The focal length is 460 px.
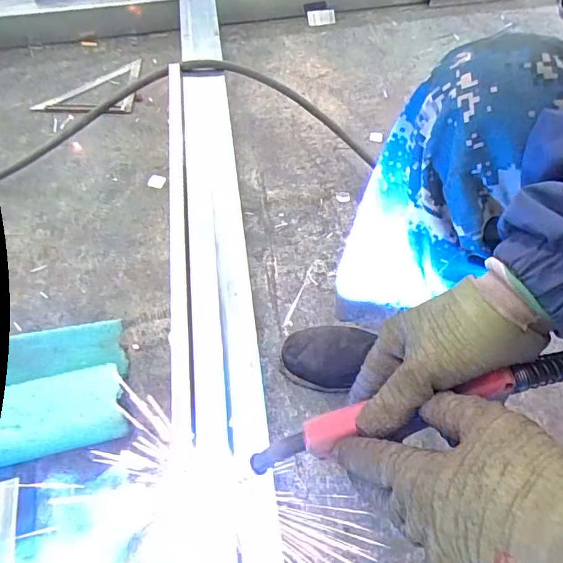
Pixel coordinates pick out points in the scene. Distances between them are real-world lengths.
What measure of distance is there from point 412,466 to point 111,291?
0.63 meters

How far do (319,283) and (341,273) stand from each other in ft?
0.80

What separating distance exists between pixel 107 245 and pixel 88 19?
61.6 centimetres

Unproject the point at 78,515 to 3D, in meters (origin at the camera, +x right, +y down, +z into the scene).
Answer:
(-0.258, 0.297, 0.582)

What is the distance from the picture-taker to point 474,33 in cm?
128.8

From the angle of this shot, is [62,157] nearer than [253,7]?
Yes

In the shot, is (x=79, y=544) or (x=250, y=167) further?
(x=250, y=167)

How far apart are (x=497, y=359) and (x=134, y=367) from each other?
1.788 ft

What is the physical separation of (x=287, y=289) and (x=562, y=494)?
23.42 inches

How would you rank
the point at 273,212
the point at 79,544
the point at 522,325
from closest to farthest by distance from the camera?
the point at 522,325 → the point at 79,544 → the point at 273,212

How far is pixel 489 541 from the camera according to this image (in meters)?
0.21

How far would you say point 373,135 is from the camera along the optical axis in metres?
1.02

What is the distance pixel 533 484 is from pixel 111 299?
67.3 cm

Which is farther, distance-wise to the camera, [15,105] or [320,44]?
[320,44]

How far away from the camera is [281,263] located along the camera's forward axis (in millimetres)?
811

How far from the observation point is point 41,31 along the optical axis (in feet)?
3.45

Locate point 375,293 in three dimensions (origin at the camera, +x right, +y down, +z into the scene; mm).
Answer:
(113, 14, 551)

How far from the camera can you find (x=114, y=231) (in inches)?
32.46

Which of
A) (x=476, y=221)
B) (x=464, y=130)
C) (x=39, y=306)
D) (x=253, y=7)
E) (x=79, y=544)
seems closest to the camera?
(x=464, y=130)

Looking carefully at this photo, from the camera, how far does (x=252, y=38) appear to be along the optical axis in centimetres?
116.0

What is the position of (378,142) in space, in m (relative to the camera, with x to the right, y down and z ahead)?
(0.215, -0.307, 1.014)

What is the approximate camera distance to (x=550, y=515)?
0.641 feet

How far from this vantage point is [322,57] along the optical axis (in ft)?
3.73
